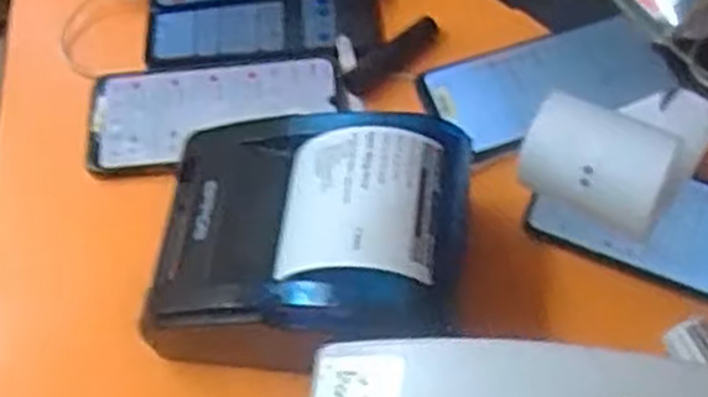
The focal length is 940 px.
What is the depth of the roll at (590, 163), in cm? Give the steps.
Opposite edges: (527, 131), (671, 193)
True span ≈ 9.3 cm
Span in pixels = sqrt((671 - 527)^2 + (193 - 131)^2) = 157 px
Distance = focal length * true span / span in pixels = 940 * 9.3 / 157 = 55.7 cm
